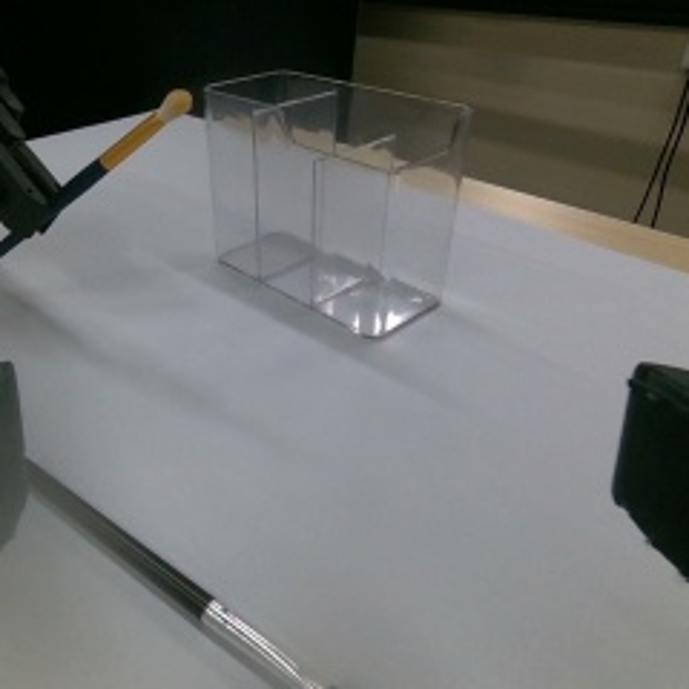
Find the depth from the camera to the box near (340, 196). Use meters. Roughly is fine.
0.28 meters
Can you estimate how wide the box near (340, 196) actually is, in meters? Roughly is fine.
0.13 meters
